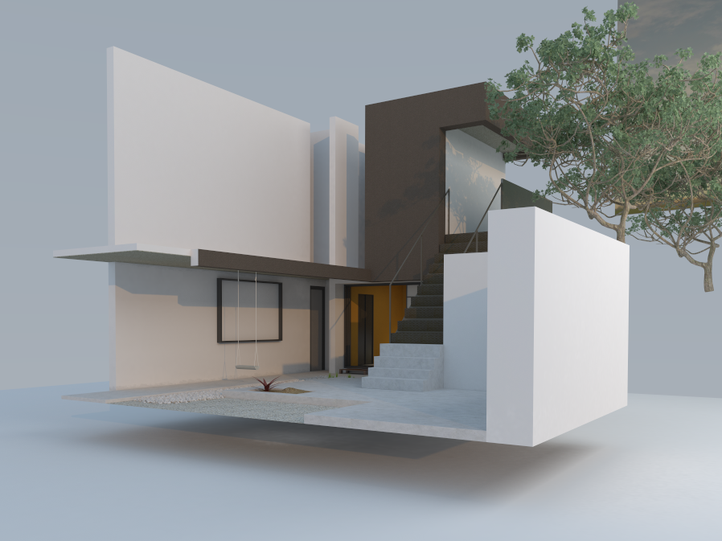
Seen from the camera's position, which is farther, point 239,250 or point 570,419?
point 239,250

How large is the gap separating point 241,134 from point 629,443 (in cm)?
947

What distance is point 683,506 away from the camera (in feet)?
23.2

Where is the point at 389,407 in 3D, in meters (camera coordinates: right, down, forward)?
(0.37, 1.77, 9.07)

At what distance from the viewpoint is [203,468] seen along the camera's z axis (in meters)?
8.79

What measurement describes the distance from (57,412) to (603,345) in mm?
10706

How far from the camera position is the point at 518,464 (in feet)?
30.1

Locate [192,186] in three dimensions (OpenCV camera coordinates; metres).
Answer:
(-3.20, -1.60, 13.64)

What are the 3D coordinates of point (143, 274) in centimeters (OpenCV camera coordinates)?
(-384, 7, 1251)

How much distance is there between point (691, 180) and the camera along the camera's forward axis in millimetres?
16786

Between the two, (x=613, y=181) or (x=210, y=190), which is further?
(x=210, y=190)

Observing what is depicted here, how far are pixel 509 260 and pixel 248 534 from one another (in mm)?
3638

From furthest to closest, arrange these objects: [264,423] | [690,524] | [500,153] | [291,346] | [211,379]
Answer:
[500,153]
[291,346]
[211,379]
[264,423]
[690,524]

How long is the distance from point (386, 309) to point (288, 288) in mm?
3119

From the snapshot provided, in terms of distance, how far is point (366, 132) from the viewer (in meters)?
15.6

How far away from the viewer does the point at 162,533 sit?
6014 millimetres

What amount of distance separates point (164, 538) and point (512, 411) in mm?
3532

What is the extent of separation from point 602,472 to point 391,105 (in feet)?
30.0

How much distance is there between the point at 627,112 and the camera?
1197cm

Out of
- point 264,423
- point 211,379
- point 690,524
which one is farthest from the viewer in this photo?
point 211,379

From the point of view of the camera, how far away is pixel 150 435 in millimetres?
11358

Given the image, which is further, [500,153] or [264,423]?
[500,153]

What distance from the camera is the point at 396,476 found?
8403mm
